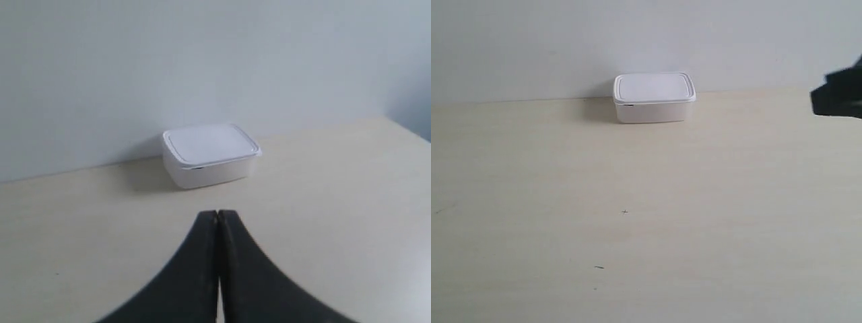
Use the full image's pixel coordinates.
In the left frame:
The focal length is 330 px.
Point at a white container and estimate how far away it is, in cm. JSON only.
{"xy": [209, 153], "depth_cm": 63.7}
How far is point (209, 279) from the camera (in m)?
0.074
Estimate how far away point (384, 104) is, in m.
0.986
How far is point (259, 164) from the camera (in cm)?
74.9
